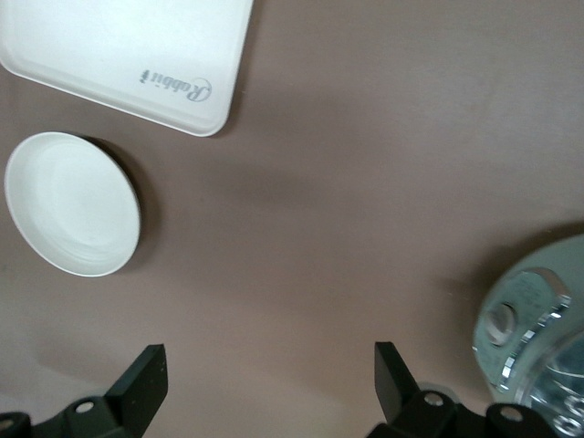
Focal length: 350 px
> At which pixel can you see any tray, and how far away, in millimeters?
(128, 55), 405 millimetres
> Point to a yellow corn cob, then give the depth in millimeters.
I can't tell, because I don't see any yellow corn cob.
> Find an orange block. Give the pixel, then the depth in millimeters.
This photo doesn't show any orange block.
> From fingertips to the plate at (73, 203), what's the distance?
The gap is 445 millimetres.
